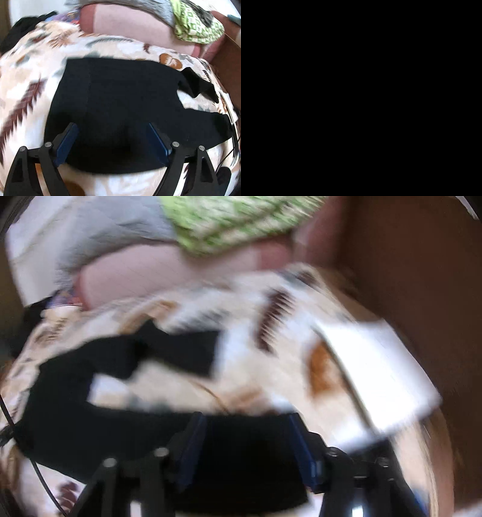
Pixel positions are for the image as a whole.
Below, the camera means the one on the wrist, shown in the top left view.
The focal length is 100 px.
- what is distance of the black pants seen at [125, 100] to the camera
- The black pants seen at [125, 100] sits about 18.7 cm away.
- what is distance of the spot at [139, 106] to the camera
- The spot at [139, 106] sits about 18.4 cm away.
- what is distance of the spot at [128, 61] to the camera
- The spot at [128, 61] sits about 25.8 cm away.
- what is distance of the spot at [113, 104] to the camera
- The spot at [113, 104] sits about 17.9 cm away.
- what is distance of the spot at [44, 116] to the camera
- The spot at [44, 116] sits about 14.4 cm away.
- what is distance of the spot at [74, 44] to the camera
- The spot at [74, 44] sits about 31.0 cm away.
